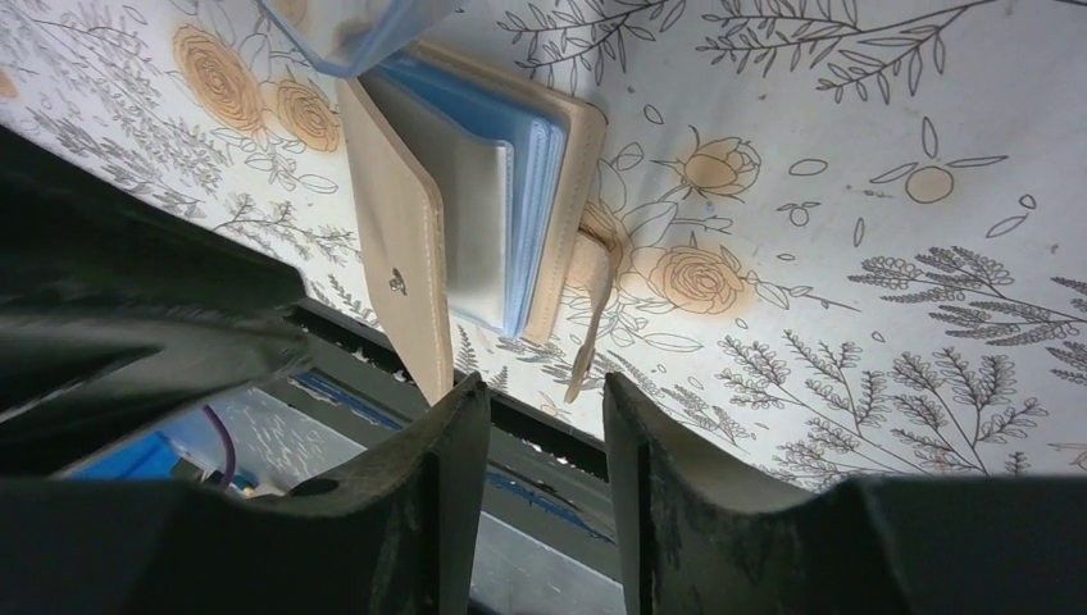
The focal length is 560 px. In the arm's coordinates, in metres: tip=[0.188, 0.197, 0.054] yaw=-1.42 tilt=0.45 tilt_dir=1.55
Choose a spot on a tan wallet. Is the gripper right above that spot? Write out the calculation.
Tan wallet: pixel (398, 195)
Spot straight below the gripper: (612, 272)
Error right in the picture: about -0.041 m
Error up in the picture: about 0.046 m
Picture right, in the arm's axes = (cos(yaw), sin(yaw)) = (cos(-1.42), sin(-1.42)) = (0.150, -0.989)
Picture up, in the arm's axes = (-sin(yaw), cos(yaw)) = (0.989, 0.150)
Move = error right * picture right + error up * picture up = -0.041 * (0.150, -0.989) + 0.046 * (0.989, 0.150) = (0.039, 0.047) m
Goal = tip + move = (0.188, 0.197) + (0.039, 0.047) = (0.227, 0.244) m
Distance to move = sqrt(0.039^2 + 0.047^2) = 0.061 m
Lined up (within 0.02 m)? 0.061 >= 0.02, so no
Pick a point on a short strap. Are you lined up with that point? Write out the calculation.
Short strap: pixel (590, 274)
Spot straight below the gripper: (612, 272)
Error right in the picture: about -0.008 m
Error up in the picture: about -0.005 m
Picture right, in the arm's axes = (cos(yaw), sin(yaw)) = (cos(-1.42), sin(-1.42)) = (0.150, -0.989)
Picture up, in the arm's axes = (-sin(yaw), cos(yaw)) = (0.989, 0.150)
Move = error right * picture right + error up * picture up = -0.008 * (0.150, -0.989) + (-0.005) * (0.989, 0.150) = (-0.006, 0.007) m
Goal = tip + move = (0.188, 0.197) + (-0.006, 0.007) = (0.182, 0.204) m
Distance to move = sqrt((-0.006)^2 + 0.007^2) = 0.009 m
Lined up (within 0.02 m)? 0.009 < 0.02, so yes
